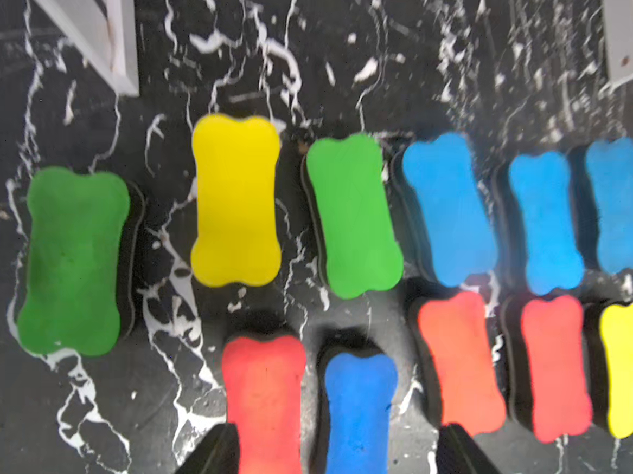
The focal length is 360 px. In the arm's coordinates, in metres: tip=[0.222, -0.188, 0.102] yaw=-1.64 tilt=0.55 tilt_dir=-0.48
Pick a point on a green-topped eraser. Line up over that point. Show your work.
Green-topped eraser: at (343, 167)
Where the gripper would land: (302, 360)
Gap right in the image: about 0.020 m
Gap up in the image: about 0.085 m
Image right, in the arm's axes = (cos(yaw), sin(yaw)) = (cos(-1.64), sin(-1.64)) = (-0.069, -0.998)
Image up, in the arm's axes = (-sin(yaw), cos(yaw)) = (0.998, -0.069)
Move = gap right * image right + gap up * image up = 0.020 * (-0.069, -0.998) + 0.085 * (0.998, -0.069) = (0.083, -0.026) m
Goal = tip + move = (0.222, -0.188) + (0.083, -0.026) = (0.305, -0.214) m
Length of the move = sqrt(0.083^2 + (-0.026)^2) = 0.087 m
Lined up before moving (within 0.02 m)? 0.087 >= 0.02, so no
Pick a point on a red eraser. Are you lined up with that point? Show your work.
Red eraser: at (263, 365)
Where the gripper would land: (302, 360)
Gap right in the image: about -0.017 m
Gap up in the image: about -0.001 m
Image right, in the arm's axes = (cos(yaw), sin(yaw)) = (cos(-1.64), sin(-1.64)) = (-0.069, -0.998)
Image up, in the arm's axes = (-sin(yaw), cos(yaw)) = (0.998, -0.069)
Move = gap right * image right + gap up * image up = -0.017 * (-0.069, -0.998) + (-0.001) * (0.998, -0.069) = (0.000, 0.017) m
Goal = tip + move = (0.222, -0.188) + (0.000, 0.017) = (0.222, -0.171) m
Length of the move = sqrt(0.000^2 + 0.017^2) = 0.017 m
Lined up (within 0.02 m)? 0.017 < 0.02, so yes
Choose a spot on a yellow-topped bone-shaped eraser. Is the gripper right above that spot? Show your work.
Yellow-topped bone-shaped eraser: at (234, 147)
Where the gripper would land: (302, 360)
Gap right in the image: about -0.030 m
Gap up in the image: about 0.092 m
Image right, in the arm's axes = (cos(yaw), sin(yaw)) = (cos(-1.64), sin(-1.64)) = (-0.069, -0.998)
Image up, in the arm's axes = (-sin(yaw), cos(yaw)) = (0.998, -0.069)
Move = gap right * image right + gap up * image up = -0.030 * (-0.069, -0.998) + 0.092 * (0.998, -0.069) = (0.094, 0.024) m
Goal = tip + move = (0.222, -0.188) + (0.094, 0.024) = (0.316, -0.164) m
Length of the move = sqrt(0.094^2 + 0.024^2) = 0.097 m
Lined up (within 0.02 m)? 0.097 >= 0.02, so no
